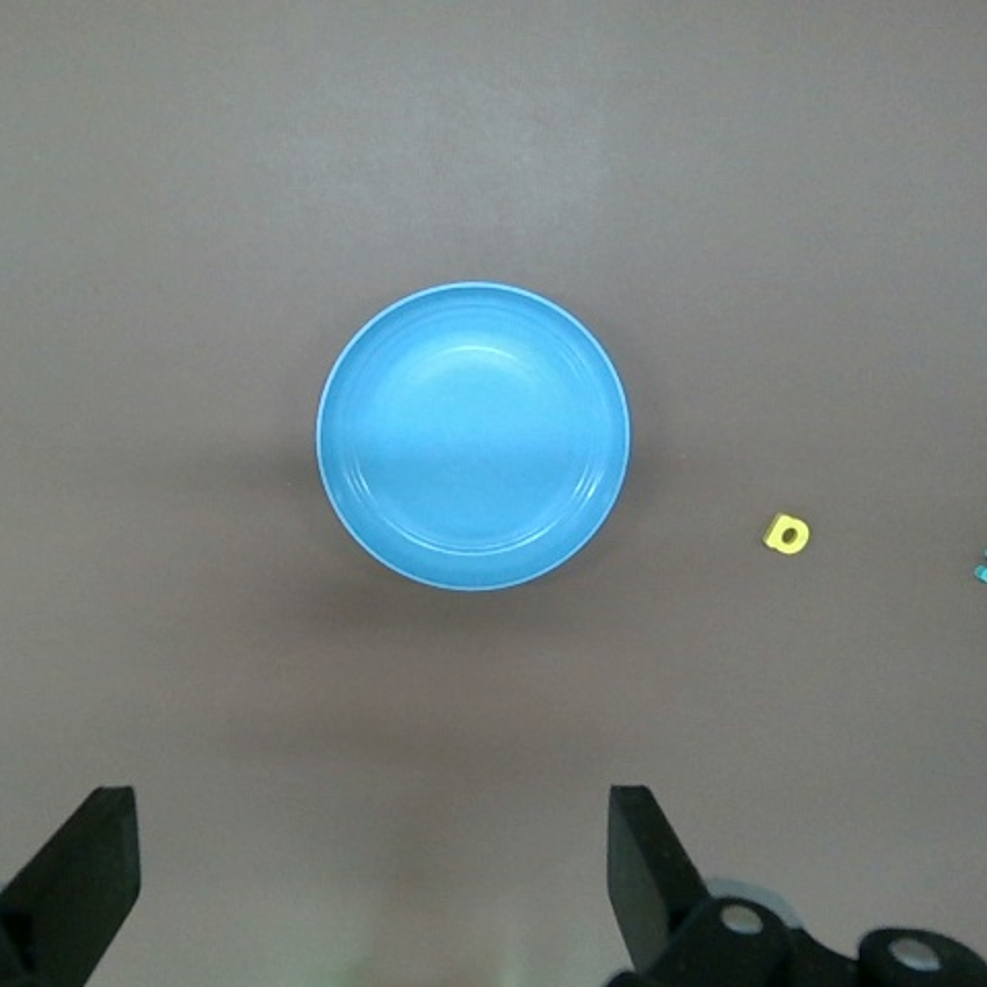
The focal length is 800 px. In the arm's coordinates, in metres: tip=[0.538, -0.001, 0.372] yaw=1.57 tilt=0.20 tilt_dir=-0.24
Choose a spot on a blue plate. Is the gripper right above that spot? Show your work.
Blue plate: at (471, 410)
Where the gripper would land: (436, 437)
Offset right in the picture ≈ 0.023 m
Offset up in the picture ≈ 0.017 m
Picture right, in the arm's axes = (cos(yaw), sin(yaw)) = (cos(1.57), sin(1.57)) = (0.001, 1.000)
Picture up, in the arm's axes = (-sin(yaw), cos(yaw)) = (-1.000, 0.001)
Move = offset right × picture right + offset up × picture up = 0.023 × (0.001, 1.000) + 0.017 × (-1.000, 0.001) = (-0.017, 0.023) m
Target = tip + move = (0.538, -0.001) + (-0.017, 0.023) = (0.521, 0.022) m
Distance to move = √((-0.017)² + 0.023²) = 0.029 m
Lined up (within 0.02 m)? 0.029 ≥ 0.02, so no
